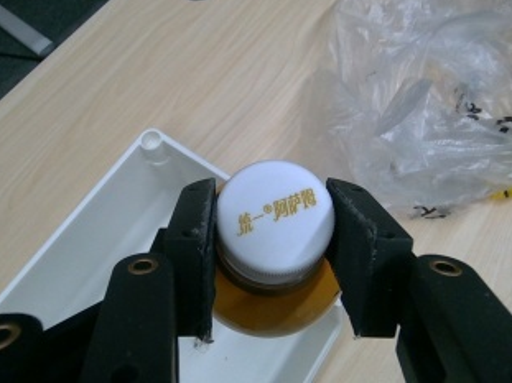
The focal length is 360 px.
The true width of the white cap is 2.9 cm.
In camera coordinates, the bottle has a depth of 9.3 cm.
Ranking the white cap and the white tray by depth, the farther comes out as the white tray.
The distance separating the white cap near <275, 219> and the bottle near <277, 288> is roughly 1.9 cm.
